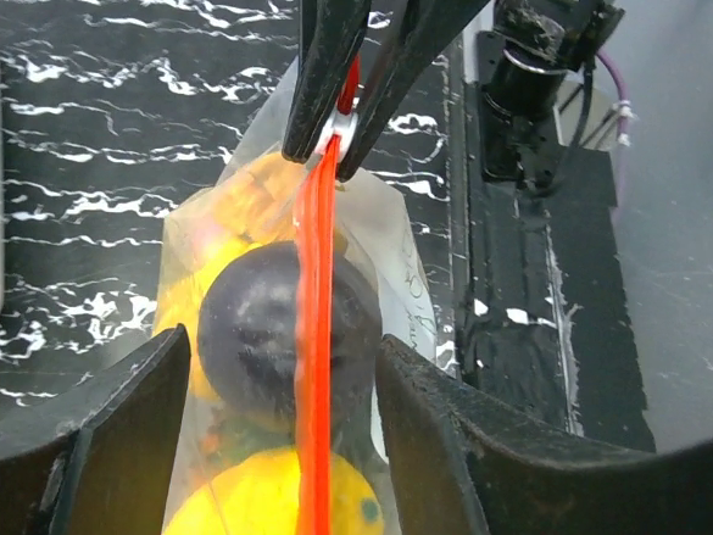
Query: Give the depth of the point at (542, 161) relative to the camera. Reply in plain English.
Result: It's 499 millimetres away.
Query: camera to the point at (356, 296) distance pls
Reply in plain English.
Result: I'd estimate 171 millimetres.
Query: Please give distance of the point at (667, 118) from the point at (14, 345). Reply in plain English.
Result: I get 619 millimetres.
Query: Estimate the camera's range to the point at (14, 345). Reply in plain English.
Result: It's about 364 millimetres away.
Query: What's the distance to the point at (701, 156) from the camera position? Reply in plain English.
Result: Looks like 530 millimetres.
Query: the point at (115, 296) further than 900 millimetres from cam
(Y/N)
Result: N.
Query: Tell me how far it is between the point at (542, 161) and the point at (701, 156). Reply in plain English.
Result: roughly 154 millimetres
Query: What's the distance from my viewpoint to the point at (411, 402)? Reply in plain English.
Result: The point at (411, 402) sits about 103 millimetres away.
